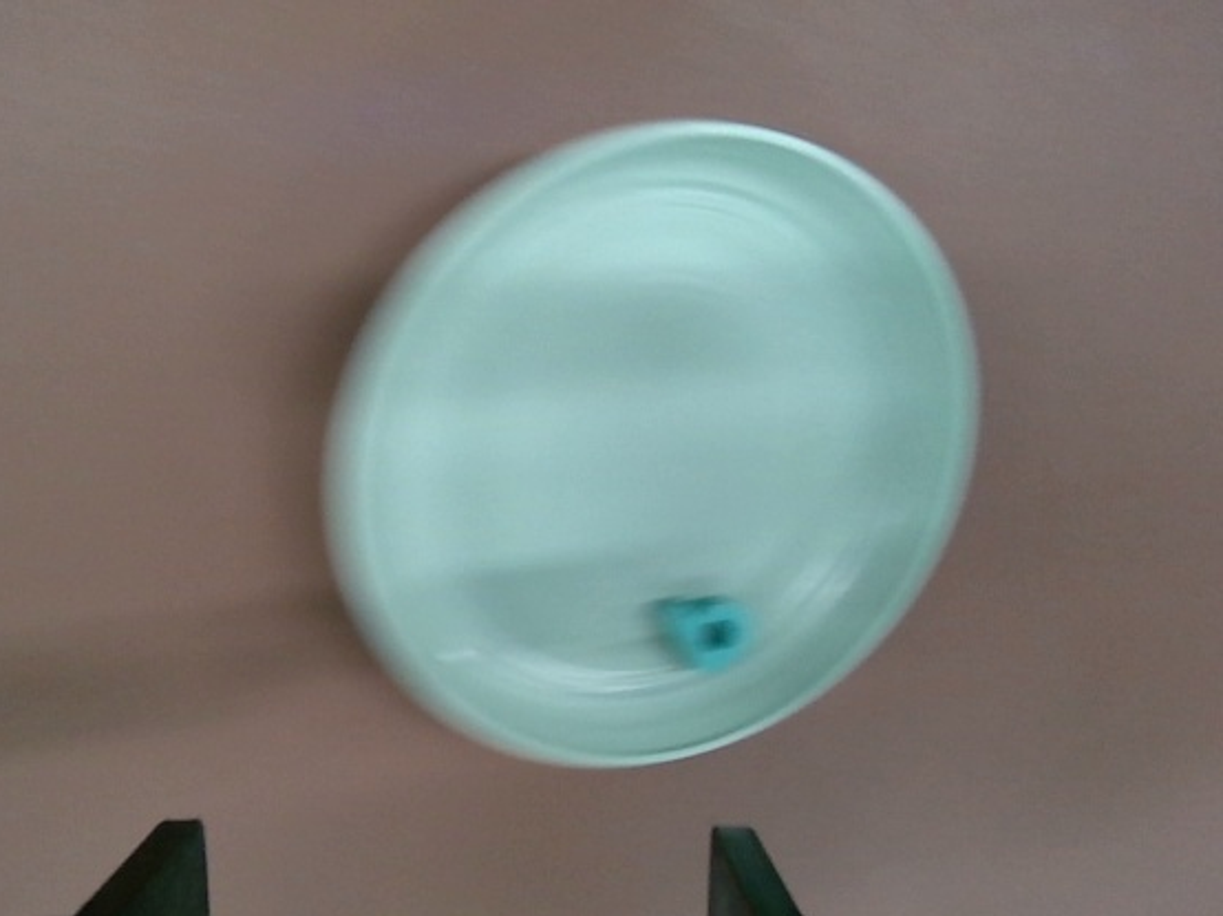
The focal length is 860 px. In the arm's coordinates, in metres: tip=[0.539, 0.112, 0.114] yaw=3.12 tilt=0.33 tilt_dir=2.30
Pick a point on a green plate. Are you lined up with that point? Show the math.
Green plate: pixel (665, 376)
Where the gripper would land: (404, 616)
Offset right in the image ≈ 0.085 m
Offset up in the image ≈ 0.066 m
Image right, in the arm's axes = (cos(yaw), sin(yaw)) = (cos(3.12), sin(3.12)) = (-1.000, 0.022)
Image up, in the arm's axes = (-sin(yaw), cos(yaw)) = (-0.022, -1.000)
Move = offset right × image right + offset up × image up = 0.085 × (-1.000, 0.022) + 0.066 × (-0.022, -1.000) = (-0.086, -0.064) m
Target = tip + move = (0.539, 0.112) + (-0.086, -0.064) = (0.453, 0.048) m
Distance to move = √((-0.086)² + (-0.064)²) = 0.107 m
Lined up (within 0.02 m)? 0.107 ≥ 0.02, so no
